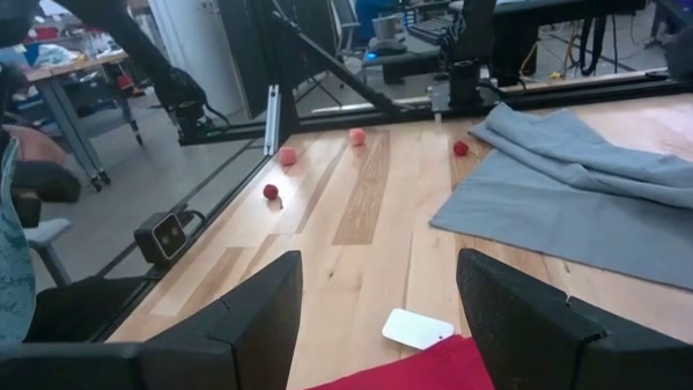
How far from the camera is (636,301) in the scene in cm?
28.4

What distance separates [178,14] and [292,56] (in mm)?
3515

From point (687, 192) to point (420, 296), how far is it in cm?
25.4

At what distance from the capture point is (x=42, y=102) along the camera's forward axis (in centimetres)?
310.4

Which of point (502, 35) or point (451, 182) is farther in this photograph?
point (502, 35)

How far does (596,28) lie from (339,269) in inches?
51.02

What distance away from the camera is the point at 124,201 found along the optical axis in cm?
284.8

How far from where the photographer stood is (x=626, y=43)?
12.898 feet

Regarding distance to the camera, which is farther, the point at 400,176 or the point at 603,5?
the point at 603,5

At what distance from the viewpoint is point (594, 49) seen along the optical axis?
4.248 ft

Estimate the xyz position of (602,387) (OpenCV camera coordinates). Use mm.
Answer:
(37, 28, 54)

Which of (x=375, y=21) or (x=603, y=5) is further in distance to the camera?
(x=375, y=21)

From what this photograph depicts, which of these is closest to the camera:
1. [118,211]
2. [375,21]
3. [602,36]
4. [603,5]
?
[603,5]

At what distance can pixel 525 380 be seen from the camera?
7.3 centimetres

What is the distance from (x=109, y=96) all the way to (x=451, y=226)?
4.167 metres

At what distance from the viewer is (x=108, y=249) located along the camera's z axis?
2.226 meters

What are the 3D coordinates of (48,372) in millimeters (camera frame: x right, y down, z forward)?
(-28, 17, 35)

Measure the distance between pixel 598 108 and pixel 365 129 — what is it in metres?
0.415

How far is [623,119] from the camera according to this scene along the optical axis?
0.583 m

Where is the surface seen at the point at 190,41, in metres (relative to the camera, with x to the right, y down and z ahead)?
(-1.548, -1.524, 3.697)

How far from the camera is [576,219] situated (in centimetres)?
37.9

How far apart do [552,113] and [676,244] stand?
333mm

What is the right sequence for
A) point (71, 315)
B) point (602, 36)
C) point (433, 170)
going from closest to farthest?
1. point (433, 170)
2. point (71, 315)
3. point (602, 36)
